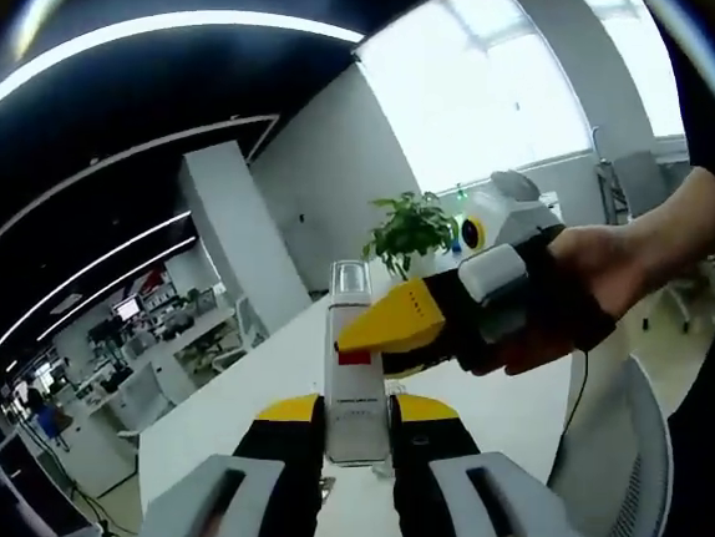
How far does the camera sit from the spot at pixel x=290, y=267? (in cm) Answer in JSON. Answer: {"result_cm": 323.9}
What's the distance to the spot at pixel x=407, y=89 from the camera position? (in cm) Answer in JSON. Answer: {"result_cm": 210.0}
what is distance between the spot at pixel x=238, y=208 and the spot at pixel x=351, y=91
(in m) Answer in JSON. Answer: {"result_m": 1.870}
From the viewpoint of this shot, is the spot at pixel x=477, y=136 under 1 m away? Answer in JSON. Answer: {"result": false}
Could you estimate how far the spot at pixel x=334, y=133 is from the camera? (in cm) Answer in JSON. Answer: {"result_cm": 280.1}
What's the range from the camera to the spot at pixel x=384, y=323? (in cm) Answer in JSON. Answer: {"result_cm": 11.5}
